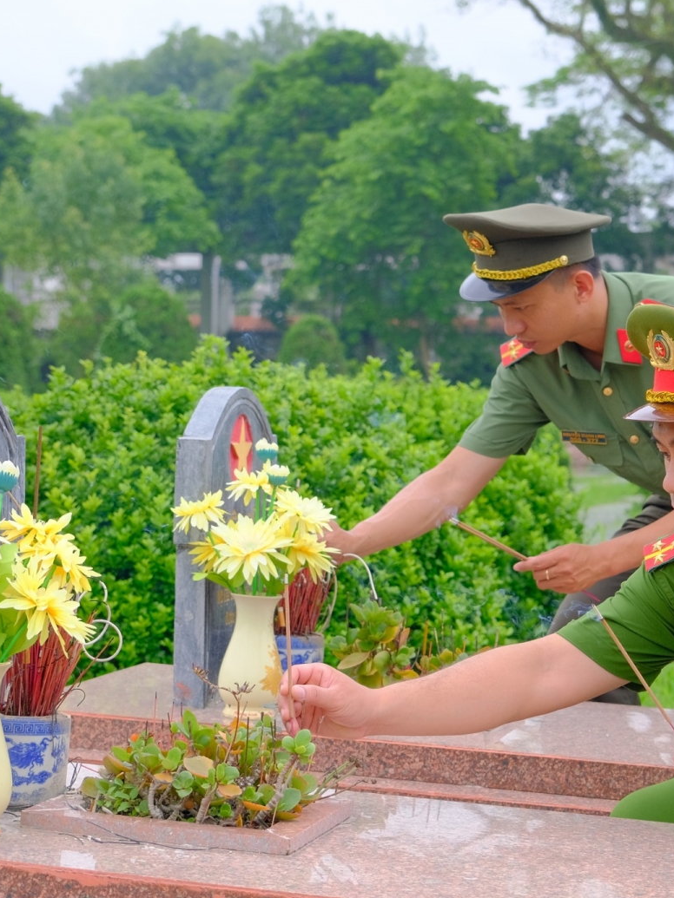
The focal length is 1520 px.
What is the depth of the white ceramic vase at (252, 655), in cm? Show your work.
Opposite edges: (250, 594), (246, 717)
Actual size ≈ 33.1 cm
Apparent size = √((250 - 246)² + (717 - 594)²) = 123 px
Distance = focal length · actual size / apparent size = 1520 · 33.1 / 123 = 409.0 cm
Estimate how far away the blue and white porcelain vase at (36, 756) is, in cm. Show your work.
Opposite edges: (19, 716), (19, 810)
Actual size ≈ 19.5 cm
Apparent size = 810 - 716 = 94 px
Distance = focal length · actual size / apparent size = 1520 · 19.5 / 94 = 315.3 cm
